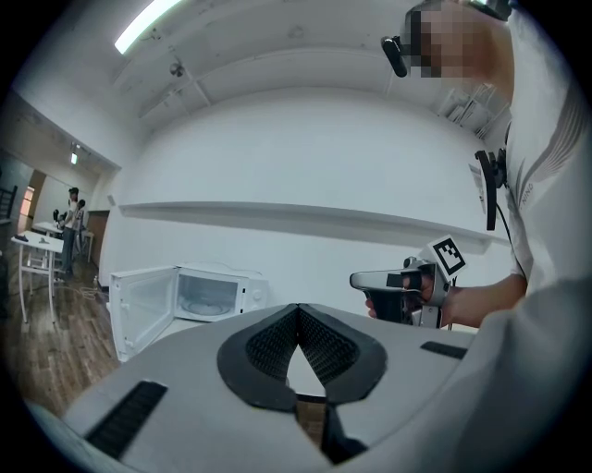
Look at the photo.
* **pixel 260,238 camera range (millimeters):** 1026
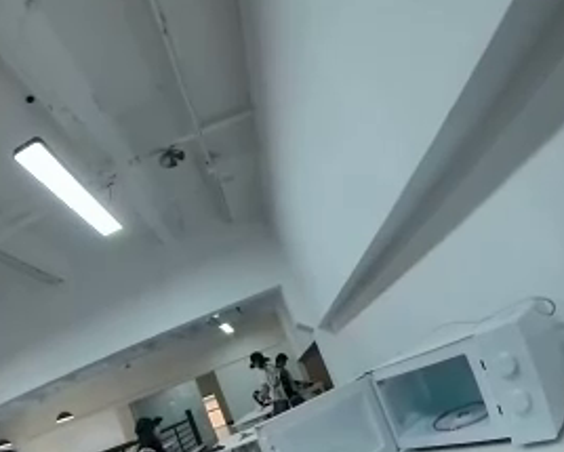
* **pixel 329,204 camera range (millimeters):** 1782
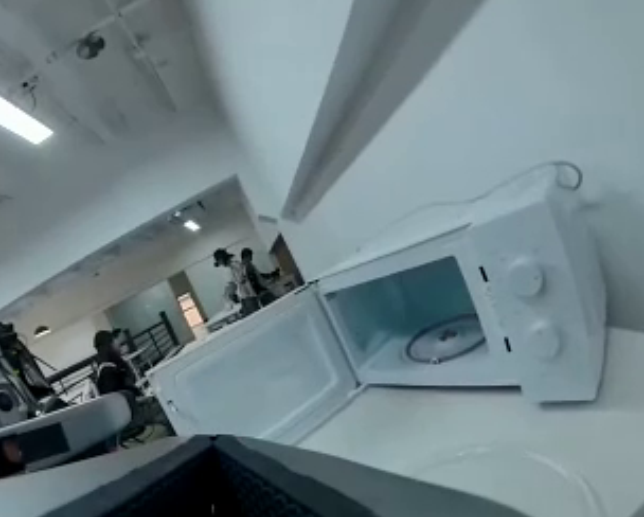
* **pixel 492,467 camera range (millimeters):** 339
